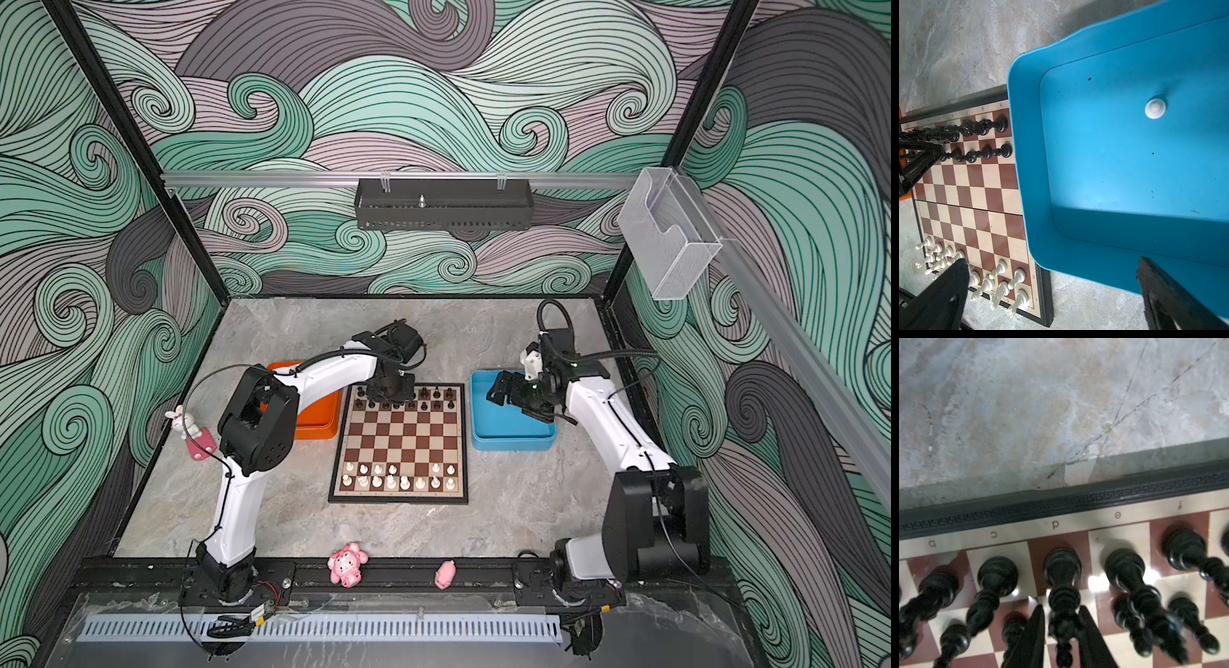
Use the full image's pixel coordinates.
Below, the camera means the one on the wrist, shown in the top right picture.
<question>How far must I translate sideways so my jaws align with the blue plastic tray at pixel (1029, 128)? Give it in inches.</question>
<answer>0.8 inches to the left</answer>
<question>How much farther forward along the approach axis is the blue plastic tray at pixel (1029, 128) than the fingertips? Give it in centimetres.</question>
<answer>About 12.3 centimetres</answer>
